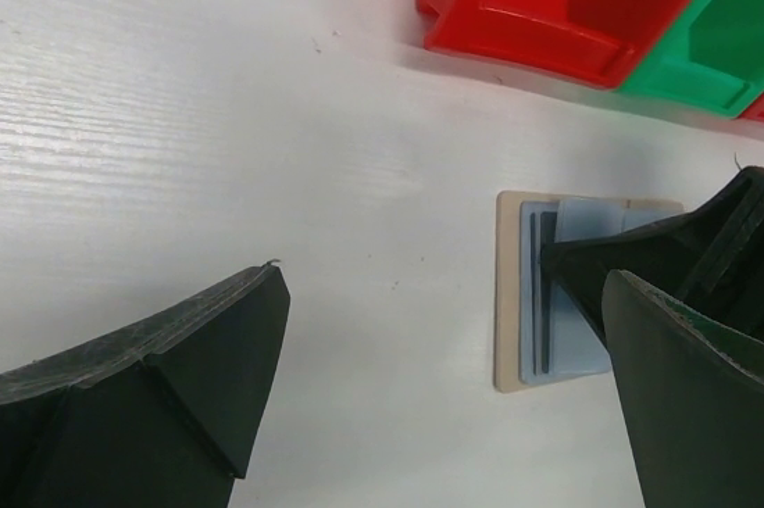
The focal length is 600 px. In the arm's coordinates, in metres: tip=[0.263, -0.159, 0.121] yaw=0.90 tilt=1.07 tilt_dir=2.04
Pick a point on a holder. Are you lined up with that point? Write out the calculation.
Holder: at (513, 304)
Spot straight below the gripper: (280, 263)
Offset right in the picture ≈ 0.124 m
Offset up in the picture ≈ -0.024 m
Picture right, in the arm's axes = (cos(yaw), sin(yaw)) = (cos(0.90), sin(0.90)) = (0.622, 0.783)
Picture up, in the arm's axes = (-sin(yaw), cos(yaw)) = (-0.783, 0.622)
Move = offset right × picture right + offset up × picture up = 0.124 × (0.622, 0.783) + (-0.024) × (-0.783, 0.622) = (0.096, 0.082) m
New position = tip + move = (0.263, -0.159) + (0.096, 0.082) = (0.359, -0.077) m
Length of the move = √(0.096² + 0.082²) = 0.126 m
Lined up (within 0.02 m)? 0.126 ≥ 0.02, so no
